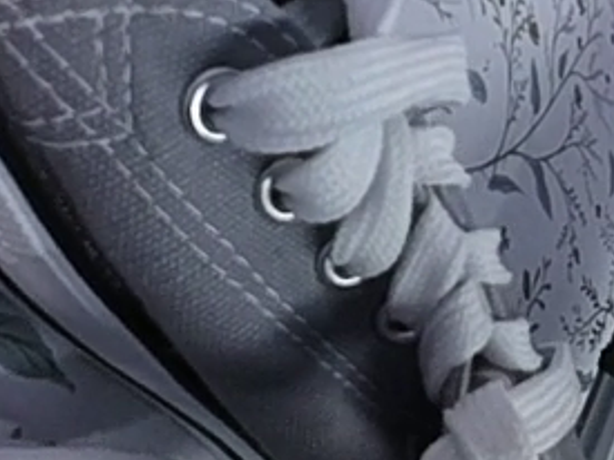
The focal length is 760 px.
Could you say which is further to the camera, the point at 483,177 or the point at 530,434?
the point at 483,177

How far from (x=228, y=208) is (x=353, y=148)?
1.7 centimetres

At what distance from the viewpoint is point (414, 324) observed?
0.11 m

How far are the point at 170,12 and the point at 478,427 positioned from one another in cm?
6.2

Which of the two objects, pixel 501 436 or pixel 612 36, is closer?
pixel 501 436

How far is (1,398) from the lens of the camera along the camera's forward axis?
11.2 centimetres

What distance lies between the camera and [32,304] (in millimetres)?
102

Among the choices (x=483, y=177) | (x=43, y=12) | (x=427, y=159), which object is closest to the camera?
(x=43, y=12)

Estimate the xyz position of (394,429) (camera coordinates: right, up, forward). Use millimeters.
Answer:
(12, -29, 108)

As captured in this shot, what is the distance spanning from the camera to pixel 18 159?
0.272ft

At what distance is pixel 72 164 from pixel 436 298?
2.06 inches

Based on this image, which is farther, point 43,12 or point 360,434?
point 360,434

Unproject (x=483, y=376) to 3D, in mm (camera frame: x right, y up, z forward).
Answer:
(24, -21, 103)

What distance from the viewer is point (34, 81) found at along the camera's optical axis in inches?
3.16

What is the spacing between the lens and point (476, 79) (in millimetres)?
253

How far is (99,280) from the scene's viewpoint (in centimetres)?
9.0

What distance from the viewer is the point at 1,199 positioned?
8.4 cm

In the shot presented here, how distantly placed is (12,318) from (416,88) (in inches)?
2.81

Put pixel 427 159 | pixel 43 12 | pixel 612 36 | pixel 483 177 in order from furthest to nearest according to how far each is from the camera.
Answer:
pixel 612 36 > pixel 483 177 > pixel 427 159 > pixel 43 12

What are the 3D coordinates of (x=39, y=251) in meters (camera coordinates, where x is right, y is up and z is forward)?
(-0.032, -0.003, 0.087)

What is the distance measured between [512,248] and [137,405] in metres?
0.17

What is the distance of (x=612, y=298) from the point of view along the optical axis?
35.8 centimetres
